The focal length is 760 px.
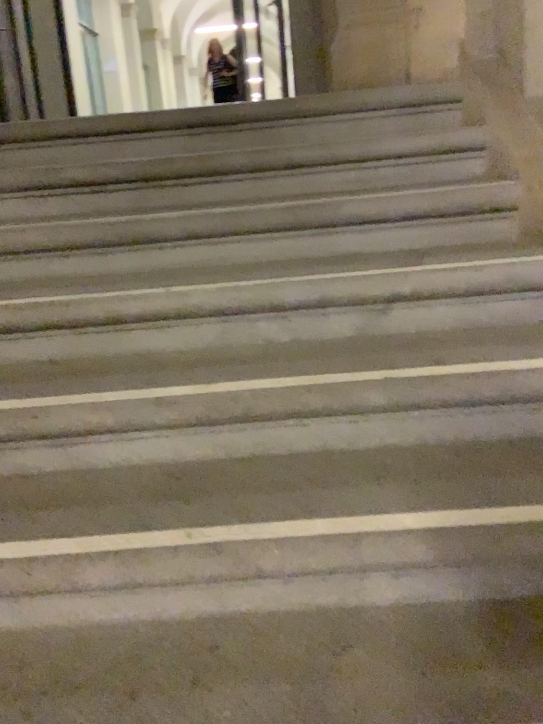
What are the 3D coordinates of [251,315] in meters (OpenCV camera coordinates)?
(-0.05, -0.11, 1.82)

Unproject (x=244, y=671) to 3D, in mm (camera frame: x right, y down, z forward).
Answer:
(-42, 473, 1190)

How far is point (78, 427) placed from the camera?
1.60m

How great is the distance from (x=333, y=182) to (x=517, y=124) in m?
0.54

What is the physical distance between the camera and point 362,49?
110 inches

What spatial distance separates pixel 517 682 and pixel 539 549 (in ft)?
0.72

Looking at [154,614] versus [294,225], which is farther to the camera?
[294,225]

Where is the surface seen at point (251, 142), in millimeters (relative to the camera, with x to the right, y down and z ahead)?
(-65, -705, 2418)

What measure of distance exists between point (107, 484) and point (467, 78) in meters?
1.70

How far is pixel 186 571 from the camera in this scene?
130 cm

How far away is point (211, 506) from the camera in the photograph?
1.40 metres

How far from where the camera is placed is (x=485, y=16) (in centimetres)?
241

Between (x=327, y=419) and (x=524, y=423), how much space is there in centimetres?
40

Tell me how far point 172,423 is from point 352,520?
1.51 feet

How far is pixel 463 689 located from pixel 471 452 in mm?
506

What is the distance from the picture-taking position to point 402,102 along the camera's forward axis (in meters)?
2.57

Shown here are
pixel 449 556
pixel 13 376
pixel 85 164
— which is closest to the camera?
pixel 449 556

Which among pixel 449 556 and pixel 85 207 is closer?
pixel 449 556

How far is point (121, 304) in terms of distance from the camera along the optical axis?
72.7 inches

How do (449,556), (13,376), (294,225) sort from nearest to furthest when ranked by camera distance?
(449,556) → (13,376) → (294,225)

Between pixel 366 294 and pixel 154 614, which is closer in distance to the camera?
pixel 154 614

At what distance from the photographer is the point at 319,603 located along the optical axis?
1314 millimetres

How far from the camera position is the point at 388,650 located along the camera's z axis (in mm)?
1213
